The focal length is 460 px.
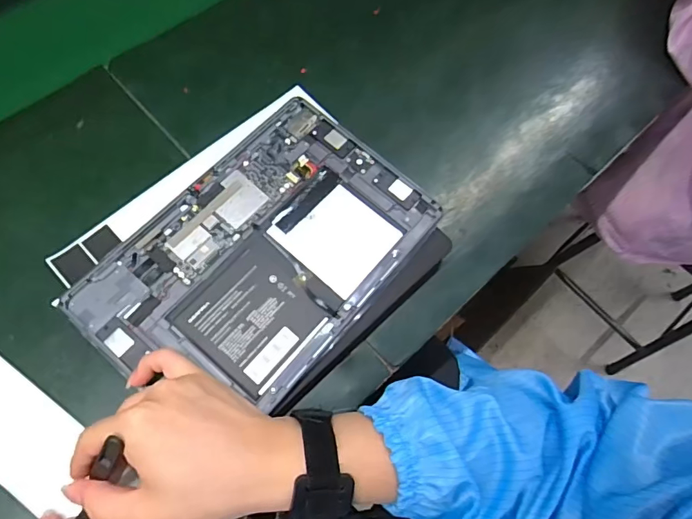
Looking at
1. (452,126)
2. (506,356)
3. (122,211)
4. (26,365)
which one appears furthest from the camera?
(506,356)

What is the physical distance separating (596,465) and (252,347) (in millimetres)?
239

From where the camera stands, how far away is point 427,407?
0.298m

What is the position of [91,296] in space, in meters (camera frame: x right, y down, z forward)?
(-0.184, 0.027, 0.332)

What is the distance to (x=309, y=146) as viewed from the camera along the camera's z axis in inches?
15.53

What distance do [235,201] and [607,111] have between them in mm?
388

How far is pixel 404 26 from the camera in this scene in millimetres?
483

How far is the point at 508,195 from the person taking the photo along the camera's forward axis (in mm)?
418

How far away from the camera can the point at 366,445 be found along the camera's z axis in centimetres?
28.0

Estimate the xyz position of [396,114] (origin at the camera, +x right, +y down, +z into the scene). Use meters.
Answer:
(0.049, -0.141, 0.449)

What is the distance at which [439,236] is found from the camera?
373mm

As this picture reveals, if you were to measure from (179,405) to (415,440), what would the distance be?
14.1 cm

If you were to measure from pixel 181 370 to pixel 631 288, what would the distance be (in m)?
1.206

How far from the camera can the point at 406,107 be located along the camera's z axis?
0.451 metres

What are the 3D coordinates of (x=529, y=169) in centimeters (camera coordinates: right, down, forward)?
(17.1, -8.4, 43.2)

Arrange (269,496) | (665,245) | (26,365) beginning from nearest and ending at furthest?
(269,496) < (26,365) < (665,245)

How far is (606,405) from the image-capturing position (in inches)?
12.50

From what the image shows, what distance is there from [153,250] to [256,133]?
130 millimetres

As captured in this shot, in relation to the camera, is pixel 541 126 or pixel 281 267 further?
pixel 541 126

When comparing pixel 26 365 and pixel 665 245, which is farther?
pixel 665 245

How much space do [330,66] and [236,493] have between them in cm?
38.2

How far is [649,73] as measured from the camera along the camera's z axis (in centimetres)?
49.3

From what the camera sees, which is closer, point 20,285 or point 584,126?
point 20,285
